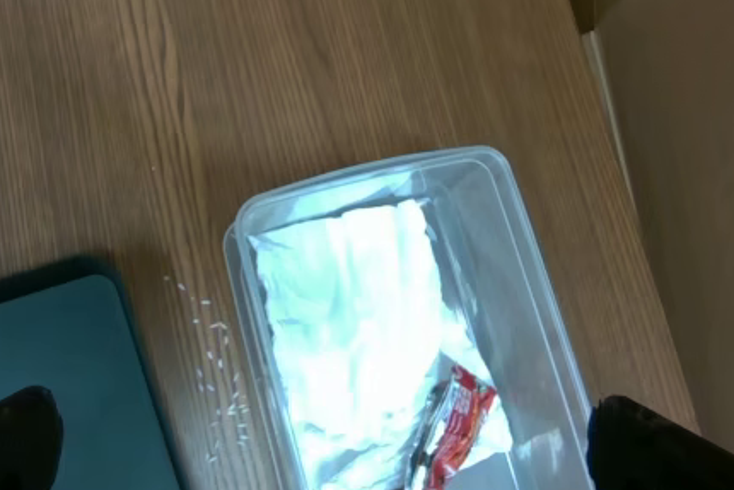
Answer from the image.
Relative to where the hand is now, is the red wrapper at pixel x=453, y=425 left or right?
right
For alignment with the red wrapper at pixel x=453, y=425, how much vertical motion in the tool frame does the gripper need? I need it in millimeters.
down: 212
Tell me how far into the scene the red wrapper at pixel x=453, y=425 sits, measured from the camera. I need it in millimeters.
371
